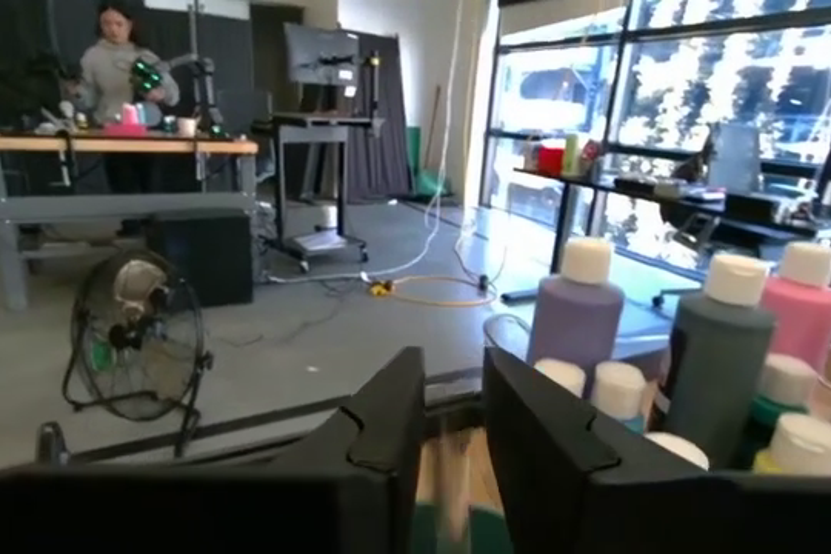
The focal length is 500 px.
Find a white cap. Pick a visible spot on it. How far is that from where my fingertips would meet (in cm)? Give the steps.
Where the fingertips would meet: at (451, 369), depth ≈ 11.0 cm
White cap: at (736, 271), depth ≈ 26.8 cm
Ahead = object depth − fingertip depth = 26.8 − 11.0 = 15.8 cm
Right of the fingertips ≈ 16.9 cm
Down from the fingertips ≈ -2.5 cm
Distance = √(ahead² + right² + down²) = √(15.8² + 16.9² + (-2.5)²) = 23.3 cm
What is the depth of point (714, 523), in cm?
3.7
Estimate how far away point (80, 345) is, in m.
1.649
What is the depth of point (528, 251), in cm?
402.4
